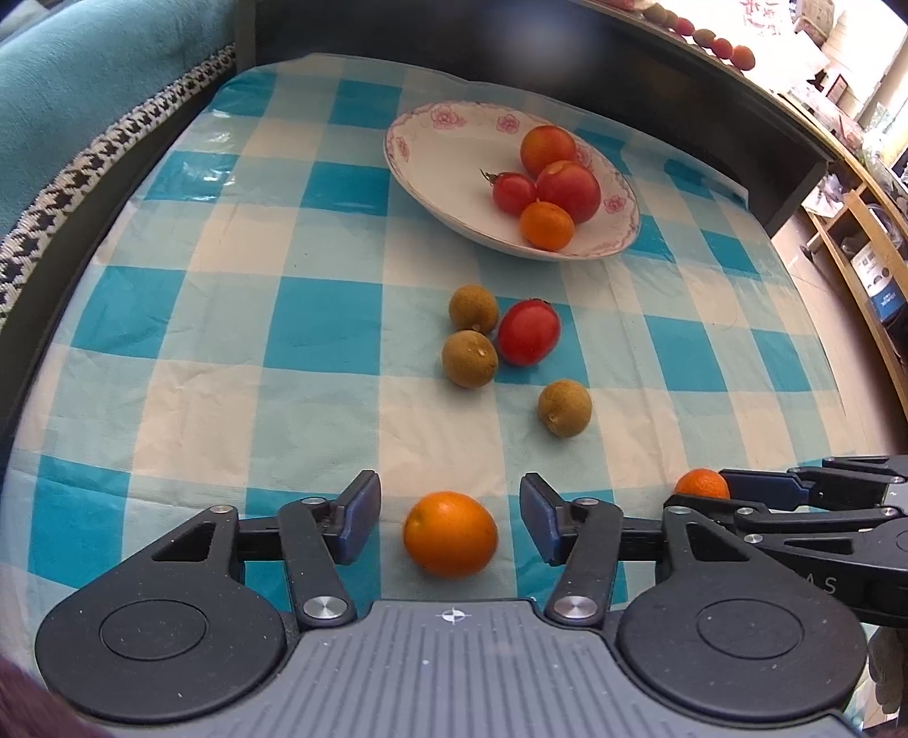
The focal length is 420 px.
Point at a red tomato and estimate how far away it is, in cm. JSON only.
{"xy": [529, 331], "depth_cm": 20.5}
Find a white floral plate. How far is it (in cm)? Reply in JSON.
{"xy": [431, 165], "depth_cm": 27.3}
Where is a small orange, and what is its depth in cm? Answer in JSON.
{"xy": [546, 225], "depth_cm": 24.1}
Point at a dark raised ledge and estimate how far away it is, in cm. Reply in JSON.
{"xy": [652, 62], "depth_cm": 27.0}
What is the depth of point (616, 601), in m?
0.169
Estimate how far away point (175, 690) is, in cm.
3.6
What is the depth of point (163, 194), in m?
0.212
